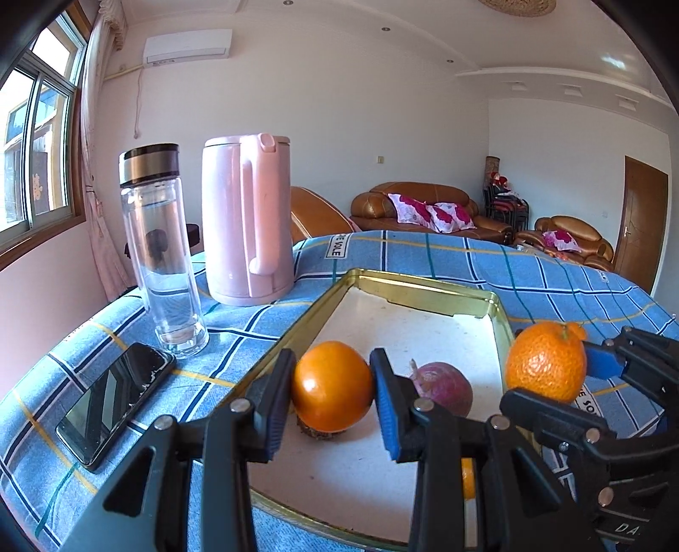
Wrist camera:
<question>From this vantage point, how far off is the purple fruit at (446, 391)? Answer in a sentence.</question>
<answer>The depth of the purple fruit at (446, 391) is 5.7 in.</answer>
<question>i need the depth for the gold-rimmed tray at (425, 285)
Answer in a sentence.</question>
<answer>The depth of the gold-rimmed tray at (425, 285) is 12.3 in.</answer>
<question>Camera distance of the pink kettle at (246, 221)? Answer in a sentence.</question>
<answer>The z-distance from the camera to the pink kettle at (246, 221) is 11.4 in.</answer>
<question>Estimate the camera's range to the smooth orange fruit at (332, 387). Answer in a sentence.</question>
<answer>In this image, the depth of the smooth orange fruit at (332, 387) is roughly 3.6 in.</answer>
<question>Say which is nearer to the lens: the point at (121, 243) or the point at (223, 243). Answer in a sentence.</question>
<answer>Comparing the point at (121, 243) with the point at (223, 243), the nearer to the camera is the point at (223, 243).</answer>
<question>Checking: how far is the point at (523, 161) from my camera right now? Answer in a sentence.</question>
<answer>The point at (523, 161) has a depth from the camera of 117.6 in.</answer>
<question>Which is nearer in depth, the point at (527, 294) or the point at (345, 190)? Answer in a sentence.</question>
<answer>In the comparison between the point at (527, 294) and the point at (345, 190), the closer to the camera is the point at (527, 294).</answer>
